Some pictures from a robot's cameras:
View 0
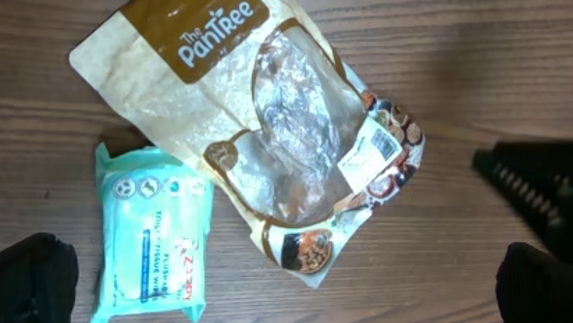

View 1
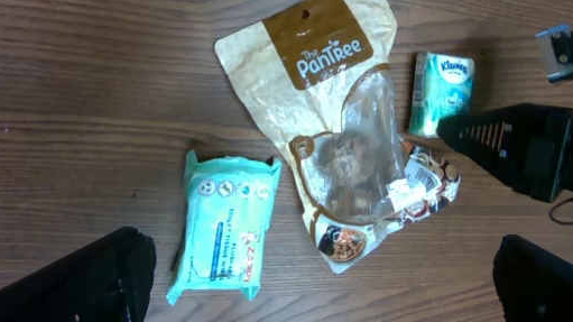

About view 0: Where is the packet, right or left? Left.
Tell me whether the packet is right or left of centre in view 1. Right.
